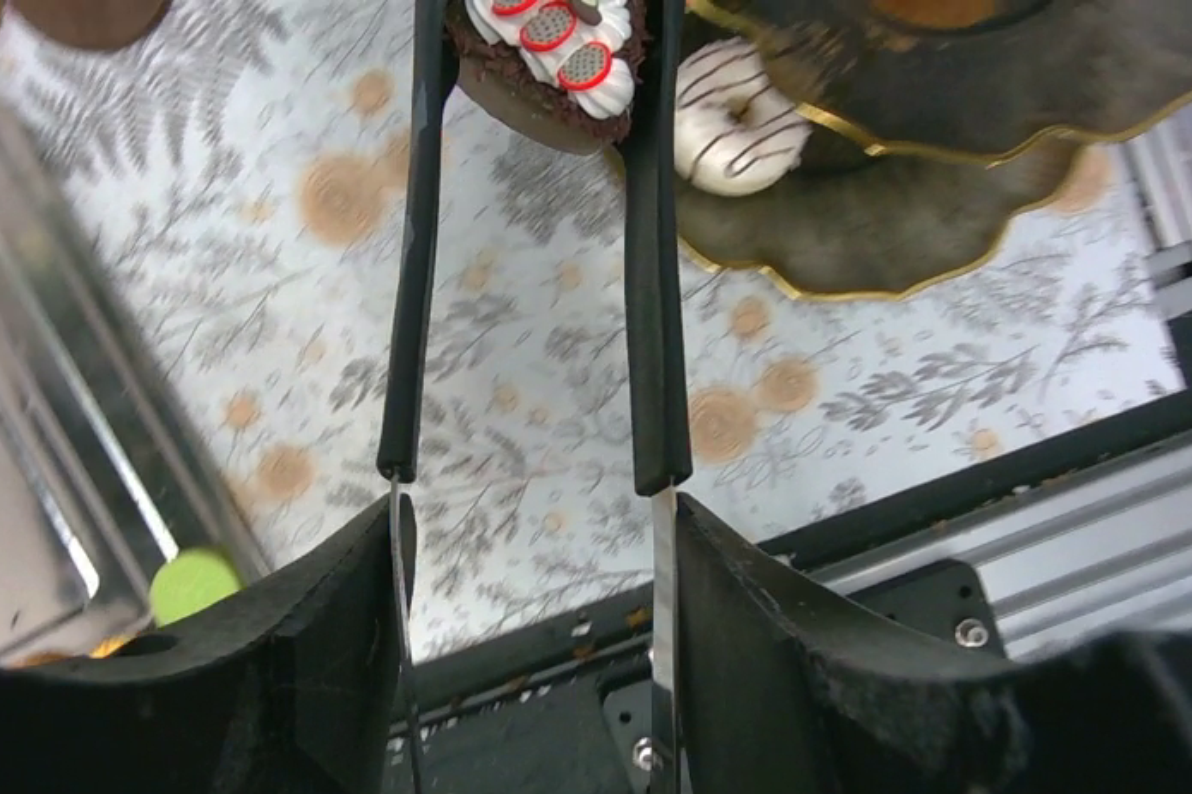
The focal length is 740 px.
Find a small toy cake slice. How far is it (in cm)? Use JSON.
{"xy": [547, 50], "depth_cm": 14.5}
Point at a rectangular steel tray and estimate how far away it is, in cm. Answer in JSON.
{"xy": [18, 484], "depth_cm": 37.7}
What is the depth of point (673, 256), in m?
0.14
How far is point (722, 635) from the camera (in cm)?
10.0
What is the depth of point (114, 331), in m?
0.37
